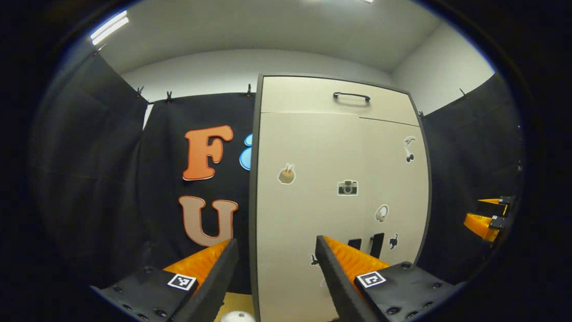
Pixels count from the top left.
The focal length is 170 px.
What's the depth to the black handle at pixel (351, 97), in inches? 18.0
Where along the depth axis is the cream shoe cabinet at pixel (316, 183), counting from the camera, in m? 0.399
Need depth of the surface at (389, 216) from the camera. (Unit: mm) 401
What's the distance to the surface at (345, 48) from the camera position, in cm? 138.7
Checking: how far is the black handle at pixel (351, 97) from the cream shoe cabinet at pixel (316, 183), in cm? 32.4
